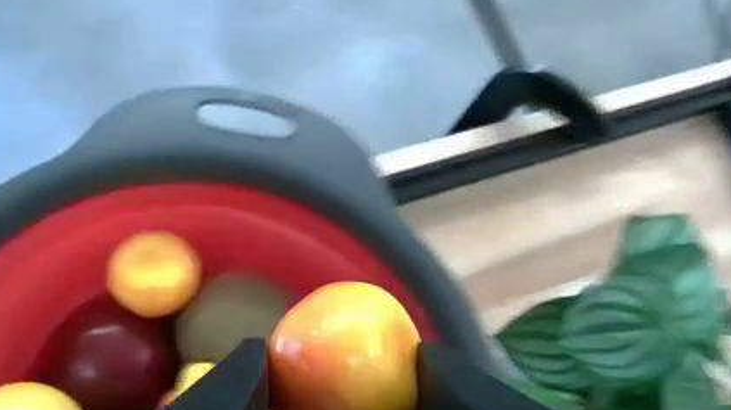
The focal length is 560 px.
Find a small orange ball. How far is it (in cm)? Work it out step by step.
Location: (152, 262)
Edges: (108, 275), (199, 275)
Span in the image = 199 − 108 = 91 px
Actual span ≈ 3.2 cm
Distance from the camera = focal length × actual span / span in the image = 560 × 3.2 / 91 = 19.7 cm
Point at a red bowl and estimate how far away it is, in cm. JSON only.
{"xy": [256, 236], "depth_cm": 21.1}
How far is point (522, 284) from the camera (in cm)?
42.3
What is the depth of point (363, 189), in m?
0.19
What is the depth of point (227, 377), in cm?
8.8
